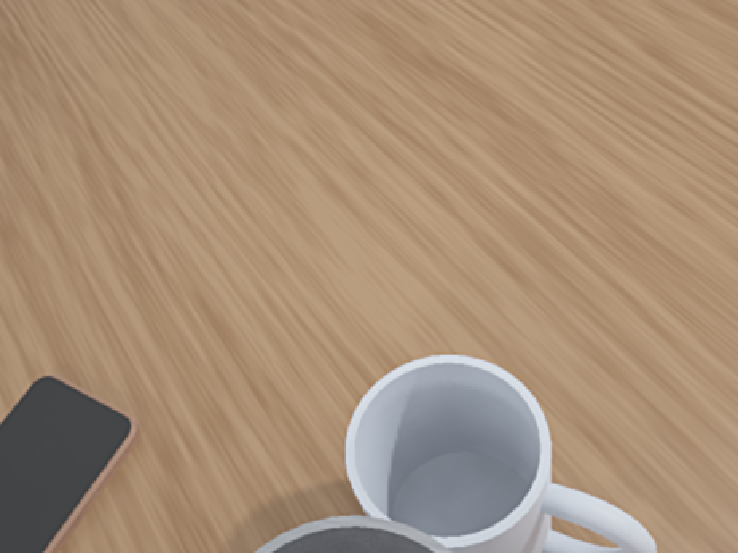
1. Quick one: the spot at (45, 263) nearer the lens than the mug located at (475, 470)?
no
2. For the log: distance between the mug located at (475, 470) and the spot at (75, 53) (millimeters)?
430 millimeters
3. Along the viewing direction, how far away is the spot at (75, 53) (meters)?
0.580 meters
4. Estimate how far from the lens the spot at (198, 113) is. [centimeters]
51.5 centimeters
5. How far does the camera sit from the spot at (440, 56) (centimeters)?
50.4 centimeters
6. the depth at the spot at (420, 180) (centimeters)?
44.7 centimeters
